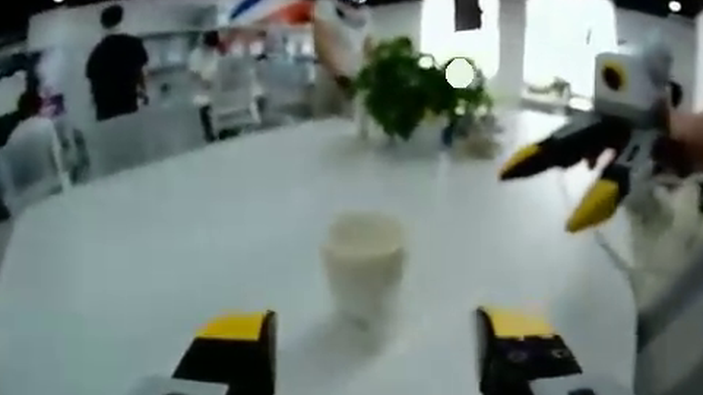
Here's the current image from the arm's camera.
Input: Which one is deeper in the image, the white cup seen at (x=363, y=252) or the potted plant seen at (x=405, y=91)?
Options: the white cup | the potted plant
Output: the potted plant
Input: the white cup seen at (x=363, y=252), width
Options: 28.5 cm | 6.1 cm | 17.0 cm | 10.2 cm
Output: 6.1 cm
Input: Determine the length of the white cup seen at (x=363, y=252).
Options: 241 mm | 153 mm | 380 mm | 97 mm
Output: 97 mm
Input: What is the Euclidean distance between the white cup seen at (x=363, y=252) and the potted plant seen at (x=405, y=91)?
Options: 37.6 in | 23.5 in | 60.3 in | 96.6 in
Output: 23.5 in
